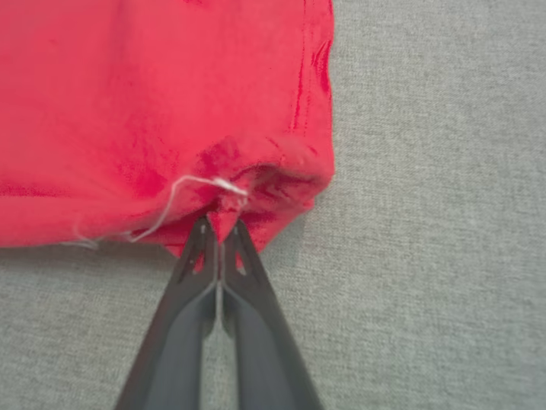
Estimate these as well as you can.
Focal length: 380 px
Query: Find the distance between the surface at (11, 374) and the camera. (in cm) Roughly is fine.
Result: 12 centimeters
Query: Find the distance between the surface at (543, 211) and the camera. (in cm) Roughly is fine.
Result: 16 centimeters
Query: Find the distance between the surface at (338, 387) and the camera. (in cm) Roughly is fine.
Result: 13 centimeters
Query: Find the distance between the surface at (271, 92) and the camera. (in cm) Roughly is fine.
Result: 17 centimeters
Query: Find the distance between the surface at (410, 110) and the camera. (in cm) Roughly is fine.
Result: 18 centimeters
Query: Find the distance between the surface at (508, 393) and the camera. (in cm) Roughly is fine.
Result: 13 centimeters
